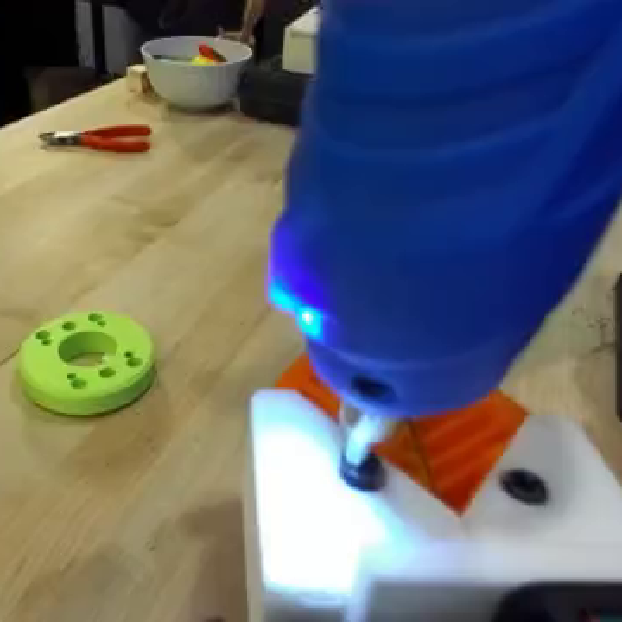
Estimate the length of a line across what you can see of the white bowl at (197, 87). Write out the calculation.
Actual size ~ 12.1 cm
Edge pixels: (149, 73), (241, 73)
Size in pixels = 241 - 149 = 92 px
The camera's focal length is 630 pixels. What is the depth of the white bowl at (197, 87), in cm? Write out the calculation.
Depth = focal length * actual size / size in pixels = 630 * 12.1 / 92 = 82.9 cm
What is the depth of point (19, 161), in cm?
70.9
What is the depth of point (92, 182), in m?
0.669
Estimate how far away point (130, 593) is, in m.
0.299
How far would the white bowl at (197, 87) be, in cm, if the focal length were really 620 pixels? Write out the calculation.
Depth = focal length * actual size / size in pixels = 620 * 12.1 / 92 = 81.5 cm
